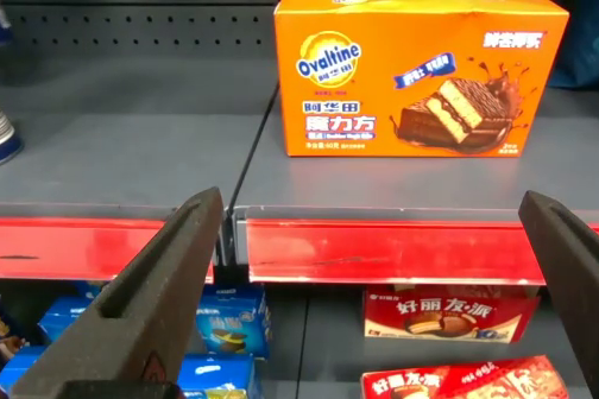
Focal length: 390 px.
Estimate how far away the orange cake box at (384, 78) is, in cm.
24.9
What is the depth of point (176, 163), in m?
0.29
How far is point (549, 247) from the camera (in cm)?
10.6
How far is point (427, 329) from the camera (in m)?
0.57
